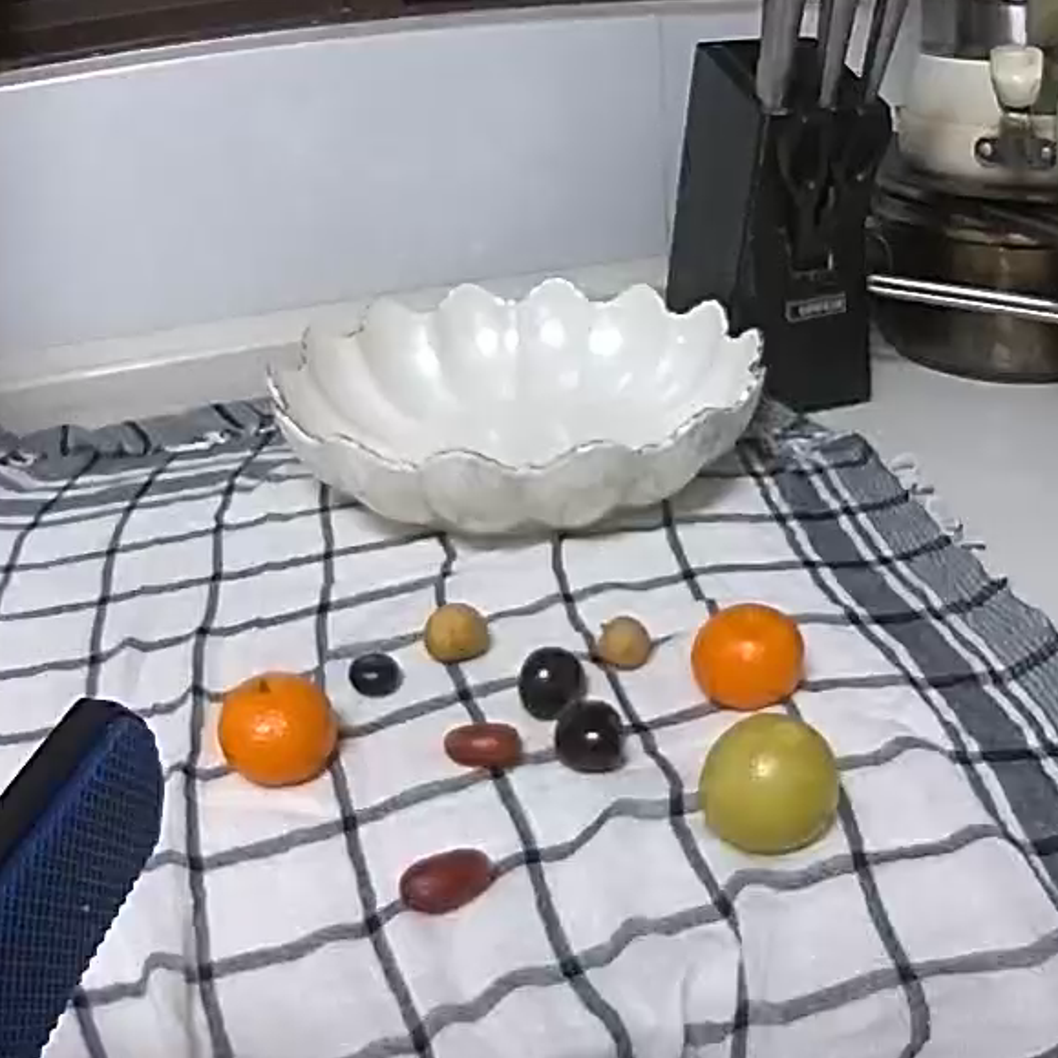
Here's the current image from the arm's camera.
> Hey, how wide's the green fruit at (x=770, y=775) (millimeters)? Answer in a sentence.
From the image, the width of the green fruit at (x=770, y=775) is estimated at 46 mm.
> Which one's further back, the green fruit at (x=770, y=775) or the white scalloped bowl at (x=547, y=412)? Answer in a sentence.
In terms of distance to the camera, between the green fruit at (x=770, y=775) and the white scalloped bowl at (x=547, y=412) the larger belongs to the white scalloped bowl.
